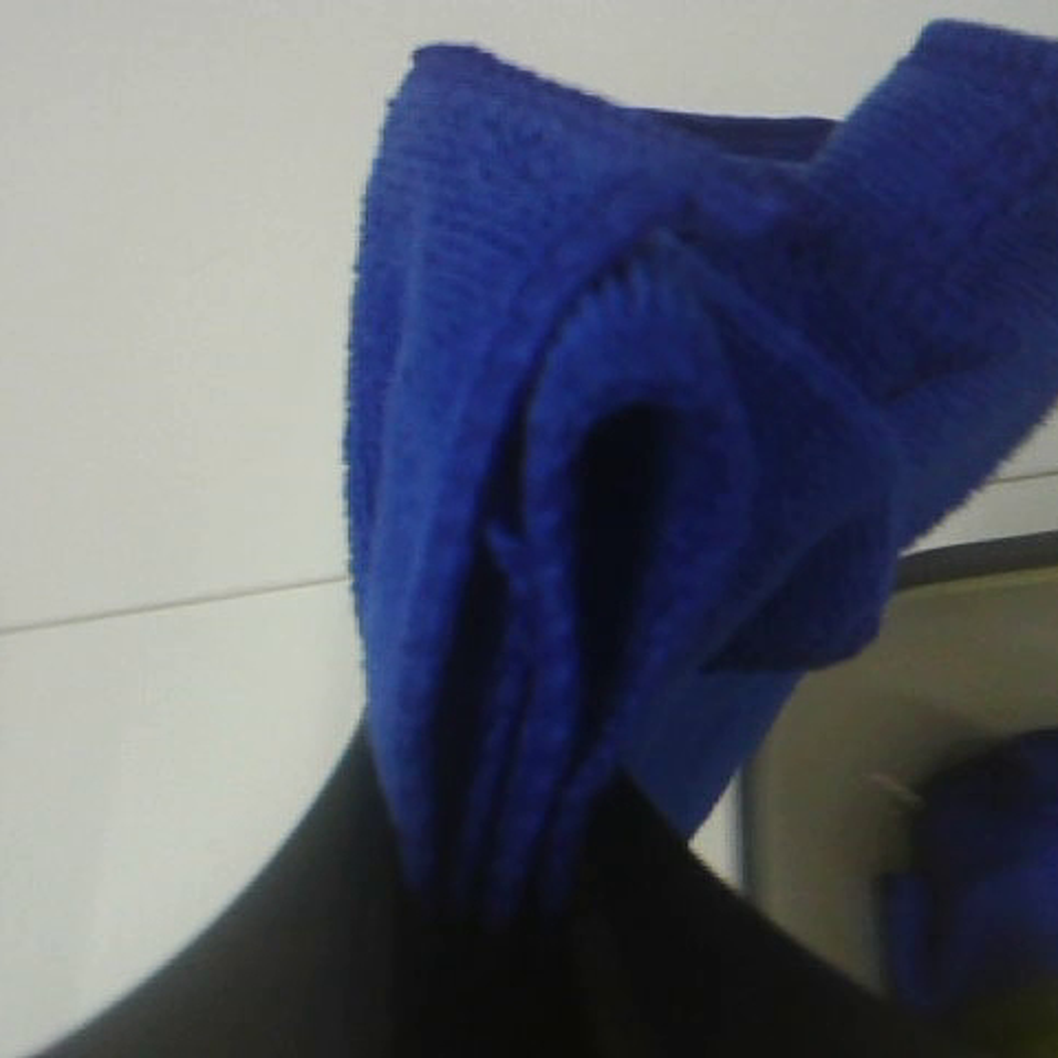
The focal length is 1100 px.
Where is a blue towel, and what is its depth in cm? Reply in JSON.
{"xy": [1032, 891], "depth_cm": 35.0}
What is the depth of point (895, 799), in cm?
37.9
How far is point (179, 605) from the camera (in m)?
0.634
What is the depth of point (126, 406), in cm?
71.6
